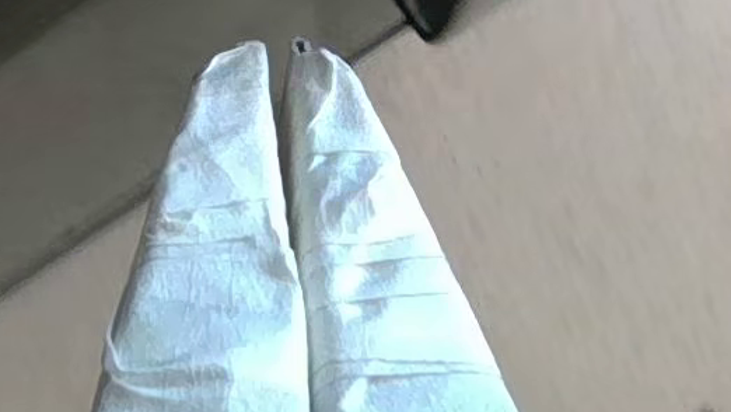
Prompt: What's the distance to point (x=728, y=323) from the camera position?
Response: 15.3 in

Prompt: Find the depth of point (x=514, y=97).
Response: 15.2 in

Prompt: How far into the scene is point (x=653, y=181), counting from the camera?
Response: 15.3 in

